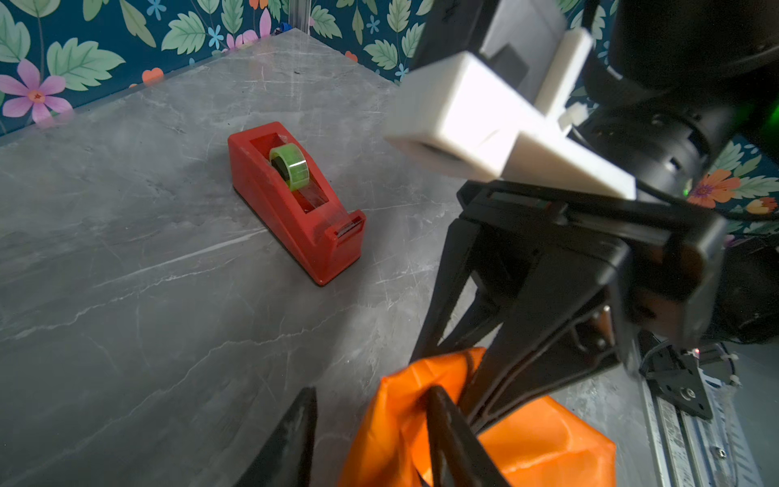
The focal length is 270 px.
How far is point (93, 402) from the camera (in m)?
0.183
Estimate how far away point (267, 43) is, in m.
0.519
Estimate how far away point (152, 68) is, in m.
0.370
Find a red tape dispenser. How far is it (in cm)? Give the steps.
Location: (295, 202)
Edge pixels: (264, 223), (322, 173)
Size in pixels = sqrt((322 - 264)^2 + (223 - 173)^2) = 77 px
True size ≈ 7.8 cm
Distance from the camera = focal length * true size / size in pixels = 270 * 7.8 / 77 = 27.4 cm
